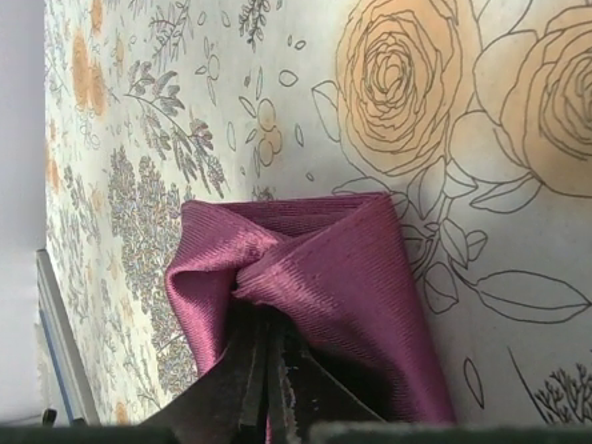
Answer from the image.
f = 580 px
Work out how far the spot at pixel <560, 66> is from the camera's viewpoint.
Somewhere near 85 mm.
Give me the depth of the spot at pixel <464, 8>.
I'd say 98 mm.
Which has the larger depth value, the spot at pixel <528, 120> or the spot at pixel <399, 162>?
The spot at pixel <399, 162> is farther.
How much distance lies between the spot at pixel <560, 66> and the spot at pixel <518, 399>, point to point?
I'd say 53 mm.
Report the point-to-point distance between the spot at pixel <531, 415> and the spot at pixel <464, 8>.
Roughly 68 mm.
